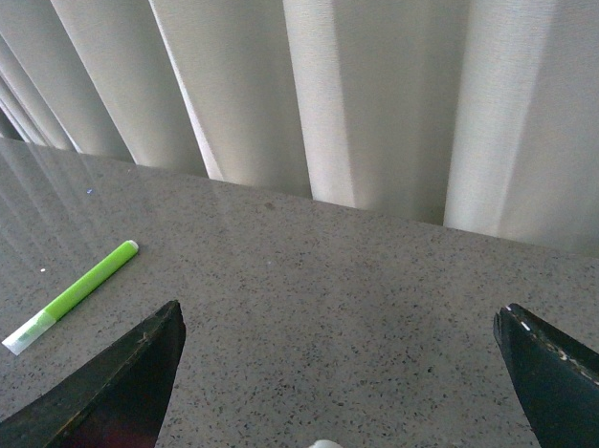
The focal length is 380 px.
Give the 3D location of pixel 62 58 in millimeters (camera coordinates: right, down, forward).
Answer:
(-300, -210, 482)

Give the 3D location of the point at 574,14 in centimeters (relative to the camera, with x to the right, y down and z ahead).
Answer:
(15.6, -11.9, 21.4)

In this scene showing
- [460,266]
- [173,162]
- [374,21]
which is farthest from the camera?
[173,162]

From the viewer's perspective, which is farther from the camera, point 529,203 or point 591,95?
point 529,203

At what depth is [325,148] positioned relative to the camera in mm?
351

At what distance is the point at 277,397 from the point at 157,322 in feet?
0.602

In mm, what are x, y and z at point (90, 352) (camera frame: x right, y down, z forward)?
(-165, 102, 298)

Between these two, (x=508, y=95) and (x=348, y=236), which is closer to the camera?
(x=508, y=95)

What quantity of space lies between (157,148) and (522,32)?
42.6cm

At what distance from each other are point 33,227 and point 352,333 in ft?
1.366

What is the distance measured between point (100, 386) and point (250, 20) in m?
0.344

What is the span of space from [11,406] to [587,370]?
0.346 m

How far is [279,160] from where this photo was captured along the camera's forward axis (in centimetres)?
44.0

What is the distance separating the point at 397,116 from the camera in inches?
13.72

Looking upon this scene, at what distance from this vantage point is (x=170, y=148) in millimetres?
501

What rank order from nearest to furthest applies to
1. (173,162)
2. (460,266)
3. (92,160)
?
(460,266)
(173,162)
(92,160)

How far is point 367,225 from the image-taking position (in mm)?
365

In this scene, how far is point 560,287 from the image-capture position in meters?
0.277

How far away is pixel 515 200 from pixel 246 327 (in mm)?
236

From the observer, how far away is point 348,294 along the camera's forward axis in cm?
30.3

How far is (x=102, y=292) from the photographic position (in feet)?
1.147

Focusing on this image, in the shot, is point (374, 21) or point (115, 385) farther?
point (374, 21)

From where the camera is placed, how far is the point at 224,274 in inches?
13.53
